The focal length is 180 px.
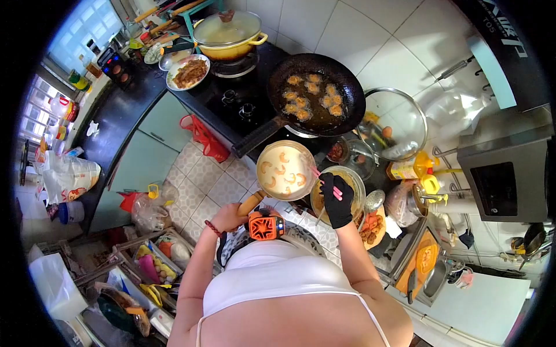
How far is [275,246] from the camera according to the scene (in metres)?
0.397

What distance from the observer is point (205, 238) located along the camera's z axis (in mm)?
368

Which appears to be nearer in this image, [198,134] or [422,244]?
[422,244]

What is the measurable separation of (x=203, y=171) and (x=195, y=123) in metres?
0.513

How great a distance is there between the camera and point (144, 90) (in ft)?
2.235

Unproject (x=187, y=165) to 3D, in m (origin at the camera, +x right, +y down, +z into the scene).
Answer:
(-0.847, -0.128, 1.328)

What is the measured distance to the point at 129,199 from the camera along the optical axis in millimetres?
812

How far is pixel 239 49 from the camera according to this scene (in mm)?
455

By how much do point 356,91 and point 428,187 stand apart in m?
0.529

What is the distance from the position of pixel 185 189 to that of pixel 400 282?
5.405 feet

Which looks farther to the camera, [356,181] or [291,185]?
[356,181]

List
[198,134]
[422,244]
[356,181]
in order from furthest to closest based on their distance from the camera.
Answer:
[198,134], [422,244], [356,181]

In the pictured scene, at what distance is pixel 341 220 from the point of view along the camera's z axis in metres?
0.410

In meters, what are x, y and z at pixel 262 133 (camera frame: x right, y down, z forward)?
(-0.060, -0.109, 0.400)

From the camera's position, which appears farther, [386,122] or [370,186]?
[370,186]

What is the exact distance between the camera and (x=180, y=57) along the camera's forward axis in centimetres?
61.4

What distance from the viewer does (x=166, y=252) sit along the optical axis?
3.058ft

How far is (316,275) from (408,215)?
0.594 meters

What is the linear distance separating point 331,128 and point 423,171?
0.455 meters

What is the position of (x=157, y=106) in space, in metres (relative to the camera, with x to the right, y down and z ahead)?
(-0.702, -0.396, 0.710)

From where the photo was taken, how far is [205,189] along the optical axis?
52.16 inches

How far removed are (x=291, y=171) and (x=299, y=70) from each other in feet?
1.189

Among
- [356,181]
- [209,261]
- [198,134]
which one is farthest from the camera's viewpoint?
[198,134]
